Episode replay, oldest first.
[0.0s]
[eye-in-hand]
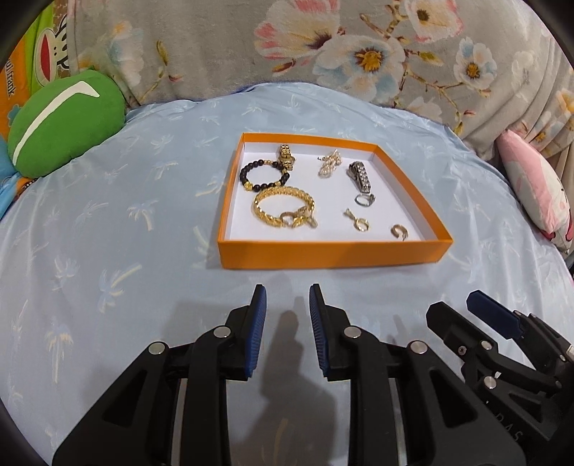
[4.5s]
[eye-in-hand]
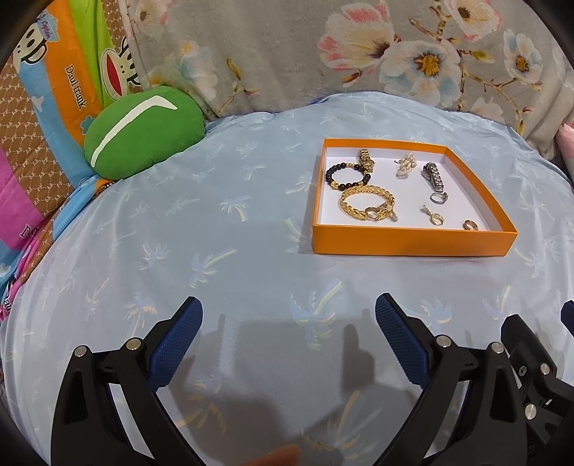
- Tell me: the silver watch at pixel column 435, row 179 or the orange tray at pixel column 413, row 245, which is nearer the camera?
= orange tray
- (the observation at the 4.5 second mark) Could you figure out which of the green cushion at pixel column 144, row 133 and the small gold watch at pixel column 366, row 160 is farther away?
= green cushion
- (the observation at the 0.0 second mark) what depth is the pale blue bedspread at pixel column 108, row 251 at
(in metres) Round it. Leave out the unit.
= 0.16
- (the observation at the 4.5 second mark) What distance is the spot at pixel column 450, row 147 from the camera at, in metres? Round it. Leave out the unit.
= 0.31
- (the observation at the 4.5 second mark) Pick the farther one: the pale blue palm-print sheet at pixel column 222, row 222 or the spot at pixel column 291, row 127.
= spot at pixel column 291, row 127
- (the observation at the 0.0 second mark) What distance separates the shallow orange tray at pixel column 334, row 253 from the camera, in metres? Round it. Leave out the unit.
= 0.16
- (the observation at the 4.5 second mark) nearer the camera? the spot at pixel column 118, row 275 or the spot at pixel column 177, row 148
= spot at pixel column 118, row 275
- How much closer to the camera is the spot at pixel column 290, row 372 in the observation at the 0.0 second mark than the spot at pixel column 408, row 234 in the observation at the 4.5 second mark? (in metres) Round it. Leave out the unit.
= 0.04
